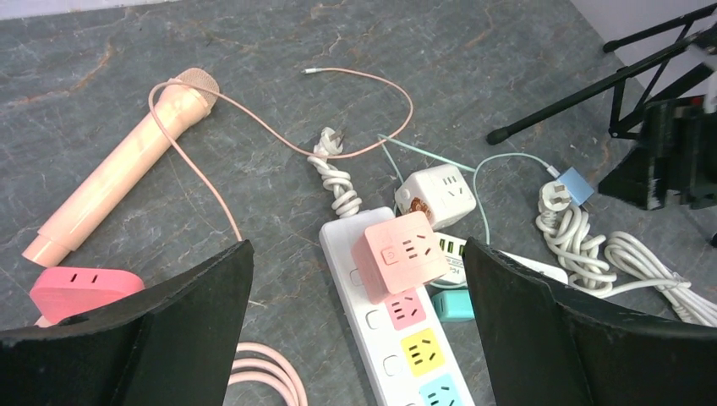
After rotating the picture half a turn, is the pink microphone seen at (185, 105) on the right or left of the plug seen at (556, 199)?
Right.
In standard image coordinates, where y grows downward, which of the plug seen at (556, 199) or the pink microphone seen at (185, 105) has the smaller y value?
The pink microphone.
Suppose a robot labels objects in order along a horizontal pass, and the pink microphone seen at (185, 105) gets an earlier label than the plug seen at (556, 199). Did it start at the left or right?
Left.
